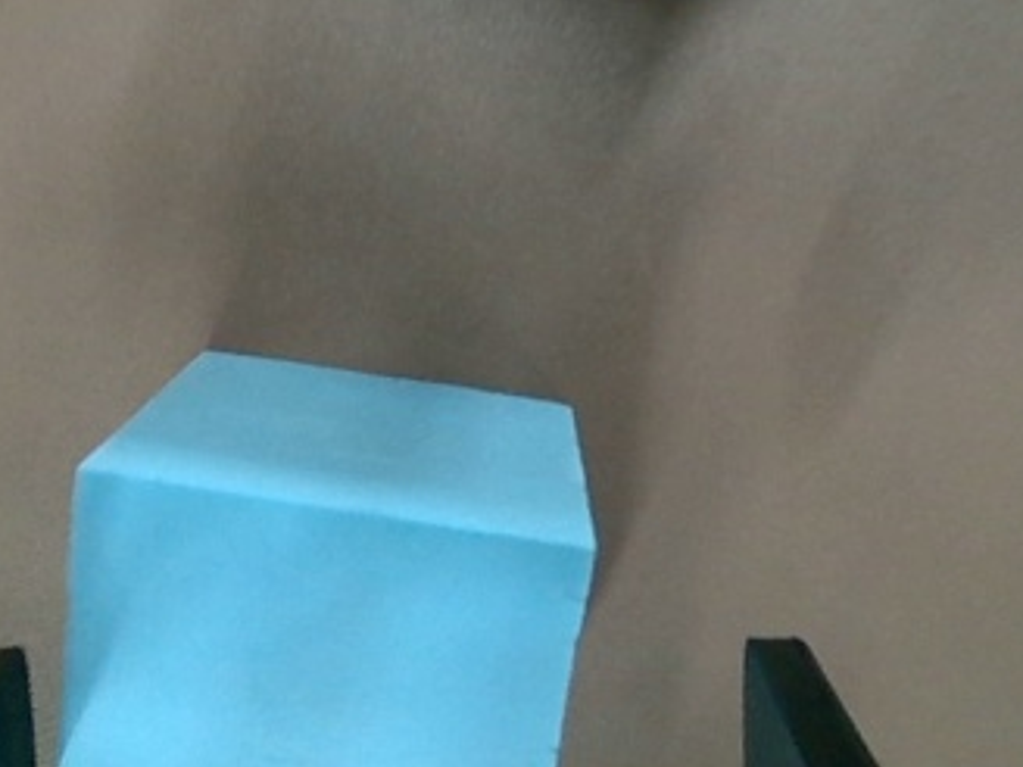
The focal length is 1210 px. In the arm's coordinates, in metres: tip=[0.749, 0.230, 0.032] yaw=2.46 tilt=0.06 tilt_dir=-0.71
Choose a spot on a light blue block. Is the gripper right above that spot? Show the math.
Light blue block: at (332, 565)
Where the gripper would land: (388, 665)
Gap right in the picture: about -0.002 m
Gap up in the picture: about 0.025 m
Picture right, in the arm's axes = (cos(yaw), sin(yaw)) = (cos(2.46), sin(2.46)) = (-0.777, 0.630)
Picture up, in the arm's axes = (-sin(yaw), cos(yaw)) = (-0.630, -0.777)
Move = gap right * picture right + gap up * picture up = -0.002 * (-0.777, 0.630) + 0.025 * (-0.630, -0.777) = (-0.014, -0.021) m
Goal = tip + move = (0.749, 0.230) + (-0.014, -0.021) = (0.735, 0.209) m
Distance to move = sqrt((-0.014)^2 + (-0.021)^2) = 0.025 m
Lined up (within 0.02 m)? 0.025 >= 0.02, so no
